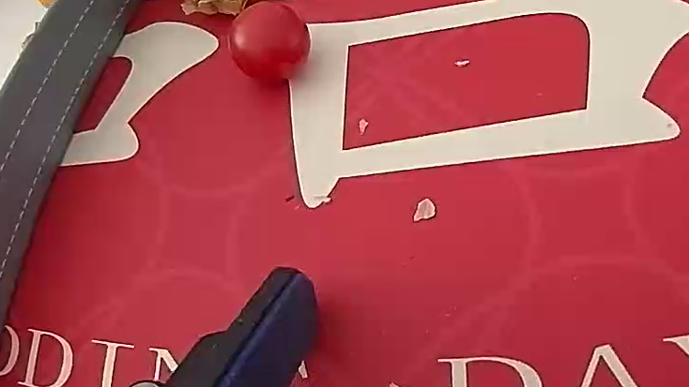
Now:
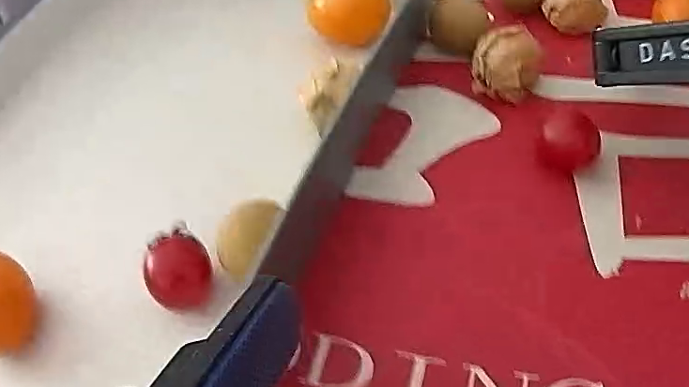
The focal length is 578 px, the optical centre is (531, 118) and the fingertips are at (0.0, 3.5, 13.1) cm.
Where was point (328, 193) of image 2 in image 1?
[29, 170]
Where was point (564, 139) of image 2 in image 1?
[257, 42]
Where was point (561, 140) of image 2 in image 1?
[253, 44]
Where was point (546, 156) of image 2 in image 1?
[248, 69]
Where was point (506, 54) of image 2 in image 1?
out of view
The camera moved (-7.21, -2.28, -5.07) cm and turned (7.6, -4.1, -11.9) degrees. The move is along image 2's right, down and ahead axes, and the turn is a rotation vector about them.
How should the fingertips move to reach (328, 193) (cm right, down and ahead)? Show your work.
Same point in image 1: (29, 170)
Lens distortion: too large to triangulate
Depth by eye ≈ 17.8 cm
Right of the camera ≈ -6.6 cm
Down from the camera ≈ 2.4 cm
Offset = (right, down, depth) - fingertips = (-6.6, 2.4, 17.8) - (0.0, 3.5, 13.1) = (-6.6, -1.1, 4.7) cm
Between the fingers? no
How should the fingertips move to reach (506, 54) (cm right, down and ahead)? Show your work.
Same point in image 1: out of view, so can't triangulate
Depth by eye ≈ 22.3 cm
Right of the camera = (x - centre x) · depth / focal length = (506 - 531) · 22.3 / 578 = -1.0 cm
Down from the camera = (y - centre y) · depth / focal length = (54 - 118) · 22.3 / 578 = -2.5 cm
Offset = (right, down, depth) - fingertips = (-1.0, -2.5, 22.3) - (0.0, 3.5, 13.1) = (-1.0, -6.0, 9.2) cm
Between the fingers? no
